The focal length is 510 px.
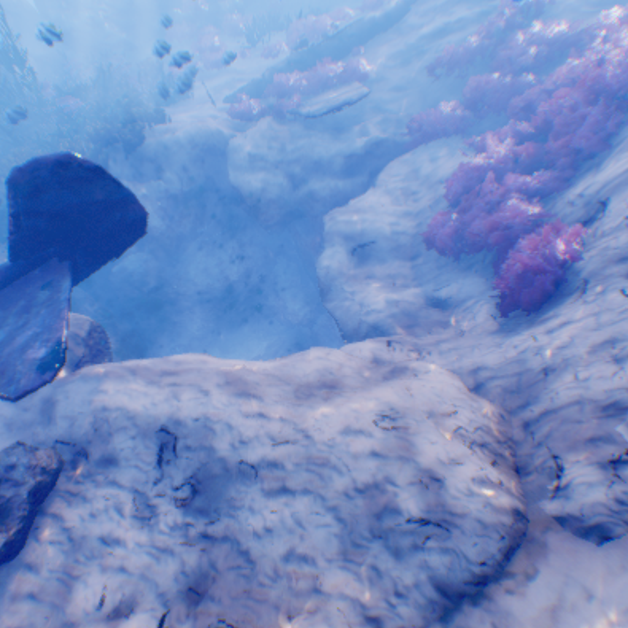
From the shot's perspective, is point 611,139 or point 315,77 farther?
point 315,77

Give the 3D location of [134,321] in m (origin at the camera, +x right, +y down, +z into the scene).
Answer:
(-5.82, 0.26, 15.75)

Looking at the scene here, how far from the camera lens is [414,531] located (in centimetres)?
491

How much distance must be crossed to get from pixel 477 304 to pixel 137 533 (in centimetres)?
637

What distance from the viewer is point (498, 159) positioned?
10705 mm

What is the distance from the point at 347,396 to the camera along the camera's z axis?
20.8 feet

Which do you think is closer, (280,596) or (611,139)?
(280,596)

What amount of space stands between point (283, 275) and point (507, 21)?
9141mm

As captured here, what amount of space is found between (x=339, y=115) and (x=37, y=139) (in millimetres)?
10616

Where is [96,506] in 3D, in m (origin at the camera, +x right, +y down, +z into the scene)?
(-2.64, 2.32, 5.85)

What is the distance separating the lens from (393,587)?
472cm

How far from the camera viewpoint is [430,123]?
13.8 metres

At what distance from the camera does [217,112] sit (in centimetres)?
1751

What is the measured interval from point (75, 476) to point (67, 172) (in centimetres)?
404

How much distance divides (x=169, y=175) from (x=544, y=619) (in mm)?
14259

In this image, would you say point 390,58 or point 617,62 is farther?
point 390,58

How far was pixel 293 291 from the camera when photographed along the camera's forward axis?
16.3 metres

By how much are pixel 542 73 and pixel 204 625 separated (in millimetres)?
13826

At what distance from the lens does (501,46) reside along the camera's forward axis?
14265 mm

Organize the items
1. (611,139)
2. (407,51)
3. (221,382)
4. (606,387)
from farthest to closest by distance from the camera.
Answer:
(407,51) → (611,139) → (221,382) → (606,387)

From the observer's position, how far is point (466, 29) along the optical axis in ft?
51.9

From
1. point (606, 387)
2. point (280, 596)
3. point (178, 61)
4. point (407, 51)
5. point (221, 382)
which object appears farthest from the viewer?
point (407, 51)

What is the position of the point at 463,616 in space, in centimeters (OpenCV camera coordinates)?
(122, 254, 444)
